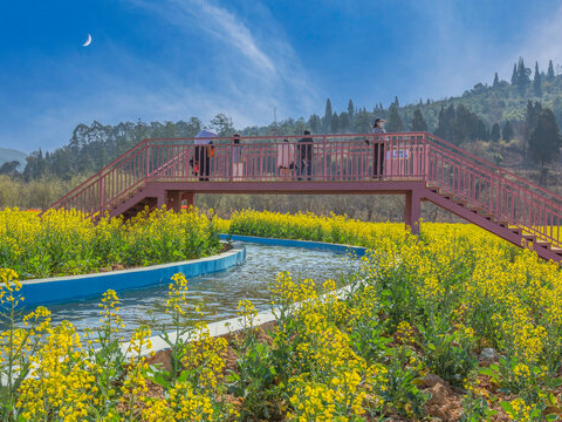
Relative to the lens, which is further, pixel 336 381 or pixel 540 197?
pixel 540 197

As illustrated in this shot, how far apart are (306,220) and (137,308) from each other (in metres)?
12.5

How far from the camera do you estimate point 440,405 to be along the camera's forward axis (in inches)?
131

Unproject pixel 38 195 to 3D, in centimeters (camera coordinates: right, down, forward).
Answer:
(-1496, -97, 2745)

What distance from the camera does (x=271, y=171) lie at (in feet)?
49.3

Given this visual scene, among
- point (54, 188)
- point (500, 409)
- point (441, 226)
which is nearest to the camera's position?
point (500, 409)

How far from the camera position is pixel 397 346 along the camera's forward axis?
432 cm

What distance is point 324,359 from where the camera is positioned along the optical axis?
107 inches

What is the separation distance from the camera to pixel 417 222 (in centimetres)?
1399

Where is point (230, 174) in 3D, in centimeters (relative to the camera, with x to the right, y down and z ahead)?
(-169, -122, 1521)

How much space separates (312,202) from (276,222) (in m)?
14.0

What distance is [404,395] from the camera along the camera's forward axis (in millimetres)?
3217

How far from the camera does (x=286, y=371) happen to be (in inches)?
131

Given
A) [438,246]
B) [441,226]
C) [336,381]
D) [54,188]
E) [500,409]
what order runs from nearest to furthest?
[336,381] → [500,409] → [438,246] → [441,226] → [54,188]

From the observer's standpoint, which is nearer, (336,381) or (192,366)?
(336,381)

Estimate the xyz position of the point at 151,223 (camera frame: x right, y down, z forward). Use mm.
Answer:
(-3059, 291, 10725)

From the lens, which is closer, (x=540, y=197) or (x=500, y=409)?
(x=500, y=409)

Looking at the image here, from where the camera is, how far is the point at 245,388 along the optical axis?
3053 mm

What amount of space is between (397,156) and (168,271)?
829 centimetres

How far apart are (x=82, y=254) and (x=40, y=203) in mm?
22001

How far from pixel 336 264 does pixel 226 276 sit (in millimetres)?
3363

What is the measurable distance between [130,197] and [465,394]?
1301 cm

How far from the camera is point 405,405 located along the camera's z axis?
3188mm
